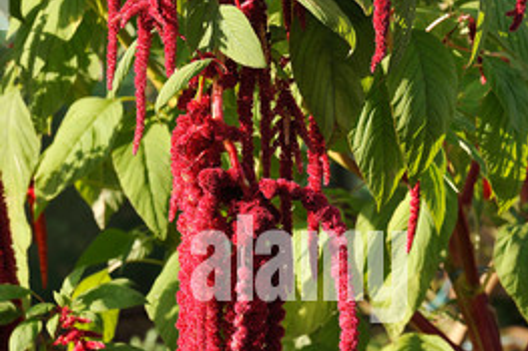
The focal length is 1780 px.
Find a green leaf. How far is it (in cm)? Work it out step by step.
Pixel: (422, 97)
Opposite edges: (416, 175), (424, 31)
Span in the image = sqrt((424 - 416)^2 + (175 - 31)^2) = 144 px
Real span: about 12.6 cm
Distance from the camera = focal length * real span / span in the image = 1780 * 12.6 / 144 = 155.8 cm
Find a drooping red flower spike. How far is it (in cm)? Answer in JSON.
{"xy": [227, 229], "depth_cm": 137.0}
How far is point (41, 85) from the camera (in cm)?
188.2
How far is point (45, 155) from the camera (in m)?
1.909
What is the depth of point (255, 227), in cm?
132.6
